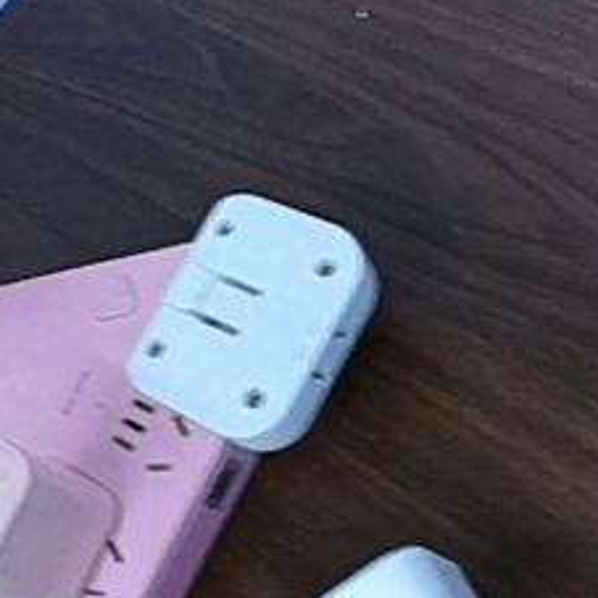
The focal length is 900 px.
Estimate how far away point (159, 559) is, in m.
0.244
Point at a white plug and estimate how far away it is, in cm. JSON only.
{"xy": [248, 341], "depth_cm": 23.6}
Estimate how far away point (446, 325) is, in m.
0.274
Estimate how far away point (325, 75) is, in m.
0.330
